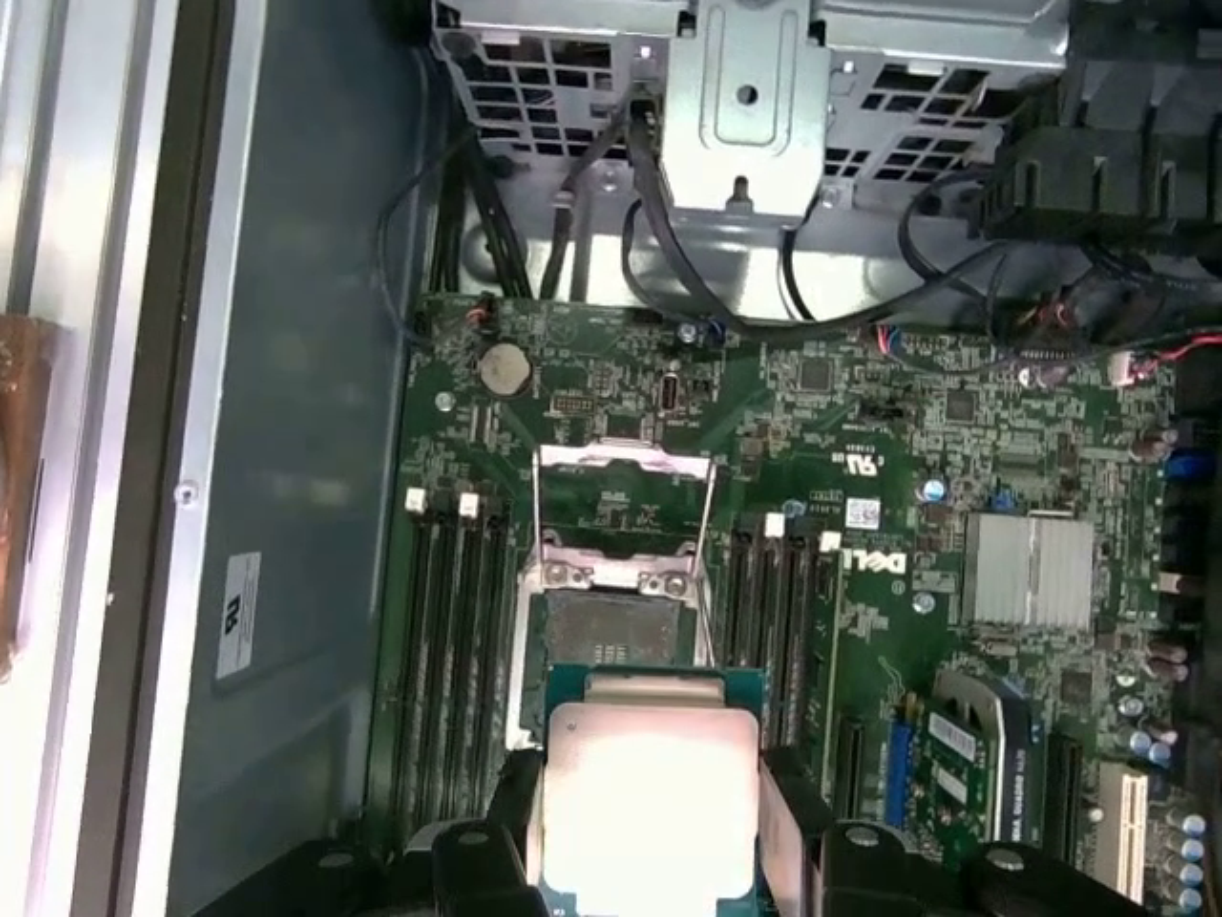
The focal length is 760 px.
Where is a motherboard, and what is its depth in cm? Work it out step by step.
Pixel: (909, 539)
Opposite edges: (388, 569), (1158, 620)
Size in pixels = sqrt((1158 - 388)^2 + (620 - 569)^2) = 772 px
Physical size ≈ 30.1 cm
Depth = focal length * physical size / size in pixels = 760 * 30.1 / 772 = 29.6 cm
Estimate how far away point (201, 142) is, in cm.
15.6
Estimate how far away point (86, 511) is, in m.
0.326
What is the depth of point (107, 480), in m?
0.327
